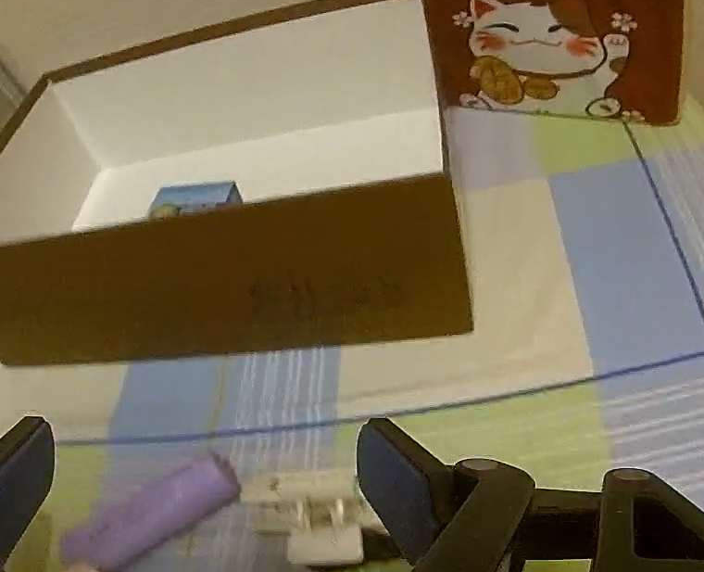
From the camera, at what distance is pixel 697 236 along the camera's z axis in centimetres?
41.4

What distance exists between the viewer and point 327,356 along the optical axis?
1.385 feet

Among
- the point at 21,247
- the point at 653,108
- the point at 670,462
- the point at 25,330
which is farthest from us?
the point at 653,108

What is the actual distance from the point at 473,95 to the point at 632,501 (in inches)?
19.80

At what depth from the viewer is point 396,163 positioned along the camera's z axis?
53.4 cm

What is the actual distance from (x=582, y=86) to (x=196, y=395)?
1.180 ft

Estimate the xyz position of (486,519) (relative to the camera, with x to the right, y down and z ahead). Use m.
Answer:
(0.018, 0.029, 0.083)

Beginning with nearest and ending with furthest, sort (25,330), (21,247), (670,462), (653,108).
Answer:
(670,462), (21,247), (25,330), (653,108)

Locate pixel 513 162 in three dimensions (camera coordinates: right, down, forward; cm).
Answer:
(12.3, -9.0, 50.6)

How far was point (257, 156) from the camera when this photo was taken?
58.7 cm

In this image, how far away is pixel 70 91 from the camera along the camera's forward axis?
0.569 m

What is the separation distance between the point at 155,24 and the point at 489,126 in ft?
1.263

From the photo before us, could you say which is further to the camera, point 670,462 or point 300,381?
point 300,381

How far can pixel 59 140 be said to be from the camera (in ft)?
1.882

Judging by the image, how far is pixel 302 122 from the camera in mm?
589

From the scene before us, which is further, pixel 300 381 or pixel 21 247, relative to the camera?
pixel 300 381

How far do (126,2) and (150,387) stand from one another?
451 millimetres

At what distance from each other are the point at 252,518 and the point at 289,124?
35.5cm

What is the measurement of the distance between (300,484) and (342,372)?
0.110 metres

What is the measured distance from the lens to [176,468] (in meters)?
0.388

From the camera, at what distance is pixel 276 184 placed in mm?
552

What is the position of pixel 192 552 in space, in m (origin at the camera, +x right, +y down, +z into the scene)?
(-0.081, 0.144, 0.346)

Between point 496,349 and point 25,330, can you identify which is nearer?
point 496,349
